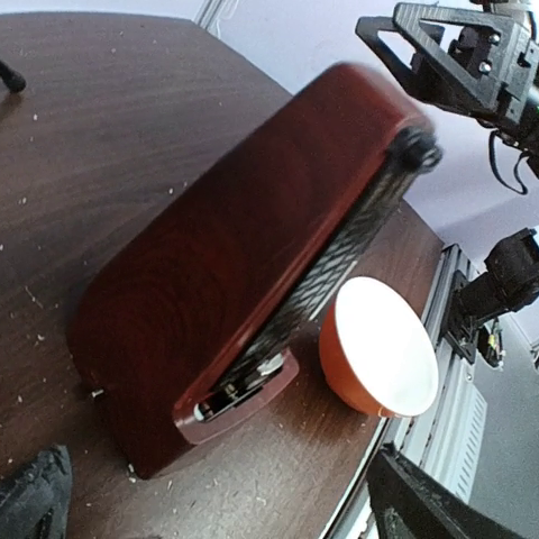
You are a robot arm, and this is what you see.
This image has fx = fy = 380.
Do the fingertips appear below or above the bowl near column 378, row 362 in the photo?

below

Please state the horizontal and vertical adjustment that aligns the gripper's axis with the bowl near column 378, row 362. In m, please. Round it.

0.13 meters to the right; 0.10 meters down

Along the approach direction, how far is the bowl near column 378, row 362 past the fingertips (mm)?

about 180 millimeters

